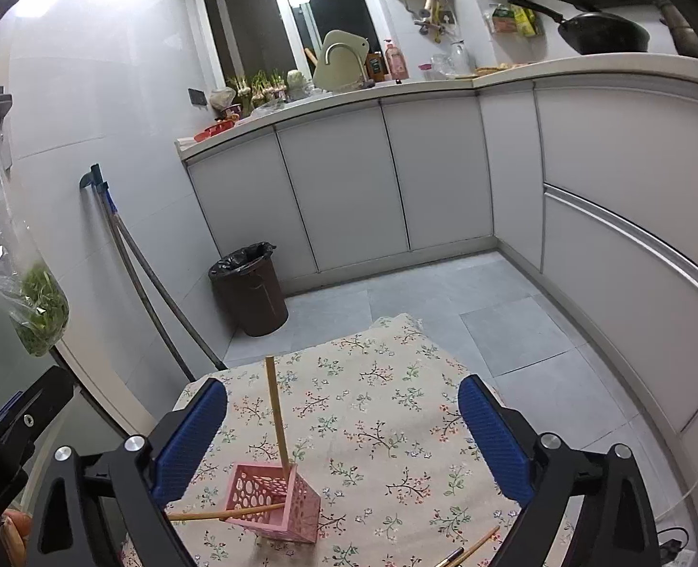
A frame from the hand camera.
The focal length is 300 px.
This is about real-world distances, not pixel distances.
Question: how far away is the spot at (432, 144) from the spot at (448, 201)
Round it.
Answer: 25 cm.

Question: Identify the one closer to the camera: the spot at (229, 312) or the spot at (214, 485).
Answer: The spot at (214, 485).

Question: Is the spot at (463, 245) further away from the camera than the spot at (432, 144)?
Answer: Yes.

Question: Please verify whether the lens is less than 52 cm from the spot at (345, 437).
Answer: Yes.

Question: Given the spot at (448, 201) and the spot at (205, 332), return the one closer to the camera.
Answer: The spot at (205, 332).

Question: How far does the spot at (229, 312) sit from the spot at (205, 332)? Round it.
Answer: 22 cm.

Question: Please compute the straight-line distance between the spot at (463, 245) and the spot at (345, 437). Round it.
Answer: 110 cm.

